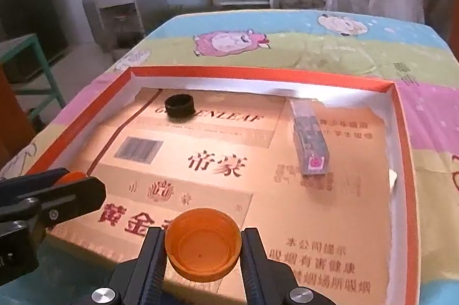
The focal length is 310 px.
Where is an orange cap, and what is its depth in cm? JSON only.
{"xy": [204, 239], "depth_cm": 11.5}
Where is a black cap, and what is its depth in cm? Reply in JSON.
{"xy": [179, 105], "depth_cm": 32.7}
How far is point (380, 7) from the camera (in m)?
1.125
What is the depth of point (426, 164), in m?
0.216
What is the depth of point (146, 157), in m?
0.273
